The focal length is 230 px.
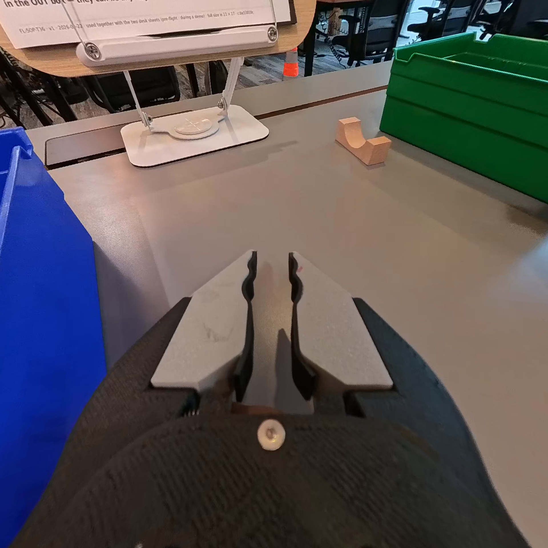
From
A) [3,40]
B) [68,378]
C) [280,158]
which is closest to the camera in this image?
[68,378]

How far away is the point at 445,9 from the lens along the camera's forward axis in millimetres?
2601

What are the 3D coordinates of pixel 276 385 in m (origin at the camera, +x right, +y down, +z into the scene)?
(0.001, 0.078, 0.160)

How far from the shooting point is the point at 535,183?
27.1 cm

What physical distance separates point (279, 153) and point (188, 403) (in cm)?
36.9

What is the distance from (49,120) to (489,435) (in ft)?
9.339

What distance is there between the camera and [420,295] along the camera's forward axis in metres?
0.201

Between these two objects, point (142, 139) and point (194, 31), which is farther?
point (142, 139)

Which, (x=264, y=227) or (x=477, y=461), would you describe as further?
(x=264, y=227)

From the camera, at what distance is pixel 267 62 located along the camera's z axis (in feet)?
11.964

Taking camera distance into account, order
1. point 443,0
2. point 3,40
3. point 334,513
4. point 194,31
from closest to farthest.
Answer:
point 334,513
point 3,40
point 194,31
point 443,0

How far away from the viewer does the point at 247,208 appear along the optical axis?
0.903ft

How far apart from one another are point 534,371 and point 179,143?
1.581 feet

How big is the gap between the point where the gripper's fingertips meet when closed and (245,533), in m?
0.128

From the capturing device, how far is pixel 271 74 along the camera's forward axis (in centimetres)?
325.5

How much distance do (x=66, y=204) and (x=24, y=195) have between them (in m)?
0.077

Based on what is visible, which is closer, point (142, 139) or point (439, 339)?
point (439, 339)

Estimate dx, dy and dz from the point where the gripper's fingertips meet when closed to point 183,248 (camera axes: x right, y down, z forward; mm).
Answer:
(-94, -12, 85)

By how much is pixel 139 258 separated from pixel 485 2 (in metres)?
5.769

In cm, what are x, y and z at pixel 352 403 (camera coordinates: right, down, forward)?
(2.1, 3.5, 6.2)

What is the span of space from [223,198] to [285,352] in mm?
205

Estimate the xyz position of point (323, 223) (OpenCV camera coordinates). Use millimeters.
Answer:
(56, -57, 259)

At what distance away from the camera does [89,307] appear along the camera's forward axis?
0.570 ft

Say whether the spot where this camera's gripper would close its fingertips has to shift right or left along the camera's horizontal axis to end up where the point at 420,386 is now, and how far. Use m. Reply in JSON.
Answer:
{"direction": "right", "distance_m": 0.041}

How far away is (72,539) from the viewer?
0.037 metres

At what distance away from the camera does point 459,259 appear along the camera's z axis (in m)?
0.225

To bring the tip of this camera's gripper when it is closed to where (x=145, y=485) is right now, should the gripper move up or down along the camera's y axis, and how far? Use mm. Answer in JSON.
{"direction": "down", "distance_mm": 54}
